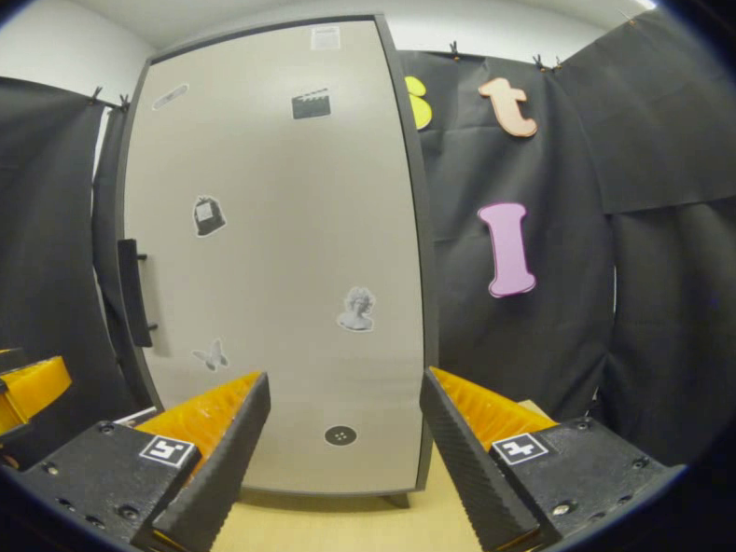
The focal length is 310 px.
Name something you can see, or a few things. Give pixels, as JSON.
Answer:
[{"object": "handle", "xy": [135, 292]}]

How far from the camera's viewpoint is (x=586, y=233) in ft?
2.203

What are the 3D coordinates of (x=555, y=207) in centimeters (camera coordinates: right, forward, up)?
(50.3, 66.9, 19.5)

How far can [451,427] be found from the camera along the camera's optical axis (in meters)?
0.095

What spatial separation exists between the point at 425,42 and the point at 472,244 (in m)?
0.688

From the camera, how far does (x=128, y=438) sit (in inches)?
2.19

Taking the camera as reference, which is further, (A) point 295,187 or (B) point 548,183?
(B) point 548,183

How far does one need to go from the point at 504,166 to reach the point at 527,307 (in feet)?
1.338

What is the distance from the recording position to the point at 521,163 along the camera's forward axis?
0.664 meters

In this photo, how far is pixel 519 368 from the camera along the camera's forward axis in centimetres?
69.9

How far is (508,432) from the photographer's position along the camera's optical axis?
81mm

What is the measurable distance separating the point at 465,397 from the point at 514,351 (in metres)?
0.698

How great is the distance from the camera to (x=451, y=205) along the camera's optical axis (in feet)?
2.265

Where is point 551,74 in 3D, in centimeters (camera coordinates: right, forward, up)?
(65.2, 64.4, 74.9)

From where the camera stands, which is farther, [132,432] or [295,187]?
[295,187]

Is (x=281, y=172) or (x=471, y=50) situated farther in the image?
(x=471, y=50)

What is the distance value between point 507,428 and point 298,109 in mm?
295

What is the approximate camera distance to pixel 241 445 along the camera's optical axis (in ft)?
0.281
